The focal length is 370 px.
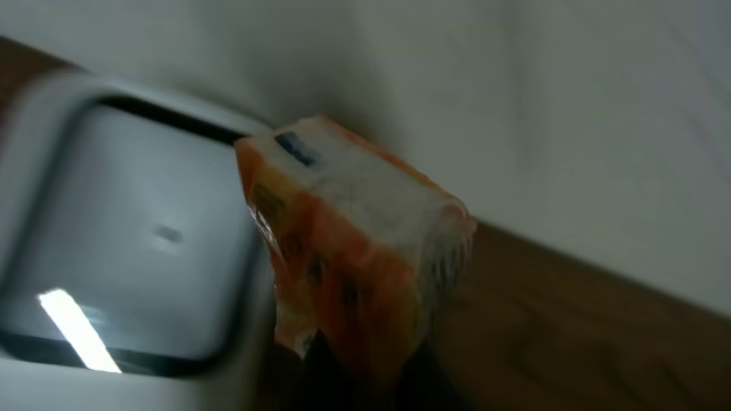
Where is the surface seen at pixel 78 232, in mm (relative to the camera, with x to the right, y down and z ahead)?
(-89, 9, 114)

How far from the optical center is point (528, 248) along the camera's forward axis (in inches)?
11.84

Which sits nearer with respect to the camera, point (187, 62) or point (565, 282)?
point (187, 62)

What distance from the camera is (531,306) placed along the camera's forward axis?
0.286 meters

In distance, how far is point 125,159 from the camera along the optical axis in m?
0.121

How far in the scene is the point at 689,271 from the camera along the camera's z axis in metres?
0.317

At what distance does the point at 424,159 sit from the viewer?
0.215 m

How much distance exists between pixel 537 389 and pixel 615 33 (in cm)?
25.5

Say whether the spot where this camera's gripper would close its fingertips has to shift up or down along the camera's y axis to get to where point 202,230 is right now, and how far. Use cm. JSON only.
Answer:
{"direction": "up", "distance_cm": 2.6}

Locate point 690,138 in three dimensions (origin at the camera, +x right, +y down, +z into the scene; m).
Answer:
(0.256, -0.051, 0.286)

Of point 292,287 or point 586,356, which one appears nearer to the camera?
point 292,287

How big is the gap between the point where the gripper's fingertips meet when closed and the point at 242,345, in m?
0.060

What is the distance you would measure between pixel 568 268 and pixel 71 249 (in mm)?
336

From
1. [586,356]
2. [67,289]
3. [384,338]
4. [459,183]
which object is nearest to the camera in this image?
[384,338]

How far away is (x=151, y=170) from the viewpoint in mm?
123

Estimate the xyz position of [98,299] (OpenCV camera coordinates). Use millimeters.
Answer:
(-83, 30, 115)

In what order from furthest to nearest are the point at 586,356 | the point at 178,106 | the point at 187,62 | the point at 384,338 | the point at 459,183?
1. the point at 586,356
2. the point at 459,183
3. the point at 187,62
4. the point at 178,106
5. the point at 384,338

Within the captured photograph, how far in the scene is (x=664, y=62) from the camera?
10.74 inches

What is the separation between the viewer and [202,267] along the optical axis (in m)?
0.127

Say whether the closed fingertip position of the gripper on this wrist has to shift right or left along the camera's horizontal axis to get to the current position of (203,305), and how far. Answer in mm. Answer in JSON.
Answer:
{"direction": "left", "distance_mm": 54}

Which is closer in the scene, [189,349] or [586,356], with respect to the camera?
[189,349]

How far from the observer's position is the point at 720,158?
301 millimetres

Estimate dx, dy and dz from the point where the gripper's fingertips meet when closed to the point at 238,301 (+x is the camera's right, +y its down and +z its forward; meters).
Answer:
(-0.044, 0.000, 0.037)

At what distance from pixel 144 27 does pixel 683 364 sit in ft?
1.597

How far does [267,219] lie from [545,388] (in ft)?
0.872

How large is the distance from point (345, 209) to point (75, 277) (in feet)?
0.315

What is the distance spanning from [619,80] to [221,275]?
0.290 m
